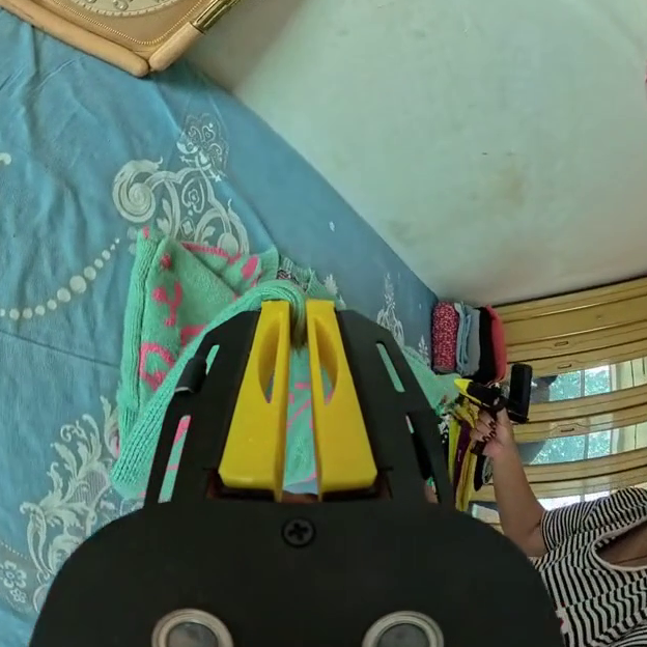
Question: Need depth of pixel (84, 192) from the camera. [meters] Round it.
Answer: I'd estimate 0.26 m.

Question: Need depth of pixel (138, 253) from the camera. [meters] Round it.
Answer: I'd estimate 0.30 m.

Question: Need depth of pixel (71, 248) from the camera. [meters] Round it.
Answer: I'd estimate 0.25 m.

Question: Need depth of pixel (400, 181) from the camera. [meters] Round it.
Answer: I'd estimate 0.81 m.

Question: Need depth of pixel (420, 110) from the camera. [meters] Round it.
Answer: I'd estimate 0.56 m.

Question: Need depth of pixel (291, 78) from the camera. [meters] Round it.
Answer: I'd estimate 0.48 m.

